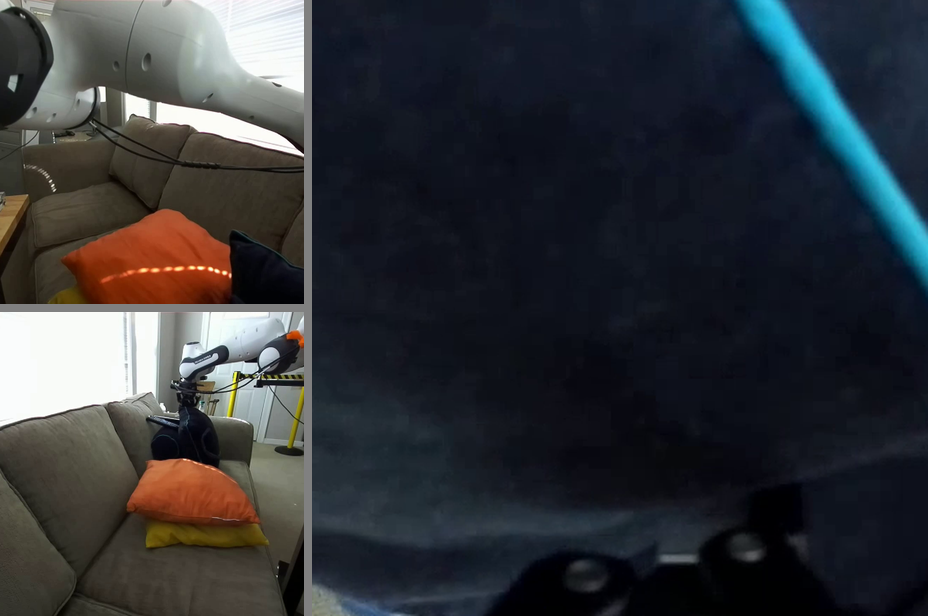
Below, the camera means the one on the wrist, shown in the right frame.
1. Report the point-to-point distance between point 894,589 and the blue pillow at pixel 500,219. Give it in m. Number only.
0.081
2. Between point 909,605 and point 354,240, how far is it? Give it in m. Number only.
0.095
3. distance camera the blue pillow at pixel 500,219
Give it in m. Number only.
0.128
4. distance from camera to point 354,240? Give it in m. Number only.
0.133
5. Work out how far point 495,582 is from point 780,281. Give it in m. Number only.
0.077
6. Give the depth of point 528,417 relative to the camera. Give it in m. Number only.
0.145
